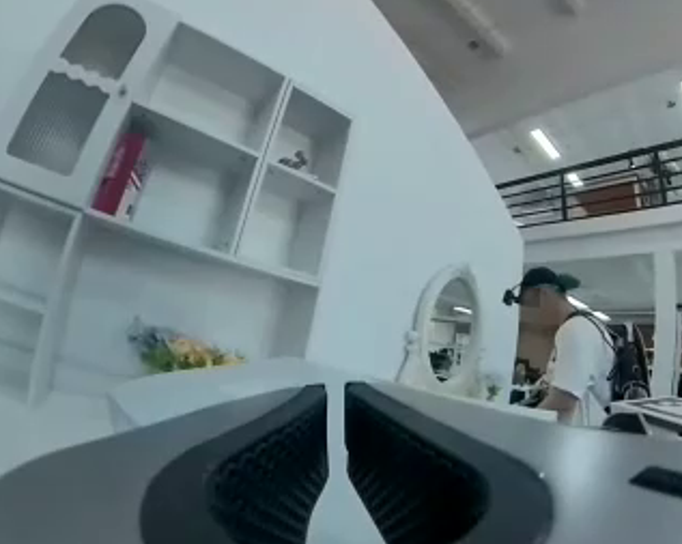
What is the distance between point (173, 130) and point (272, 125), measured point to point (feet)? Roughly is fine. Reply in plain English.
approx 1 foot
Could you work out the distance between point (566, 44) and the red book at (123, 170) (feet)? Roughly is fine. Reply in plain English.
I get 21 feet.
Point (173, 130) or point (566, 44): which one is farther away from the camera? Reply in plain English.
That's point (566, 44).
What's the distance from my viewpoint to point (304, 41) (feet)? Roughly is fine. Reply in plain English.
Around 4 feet.
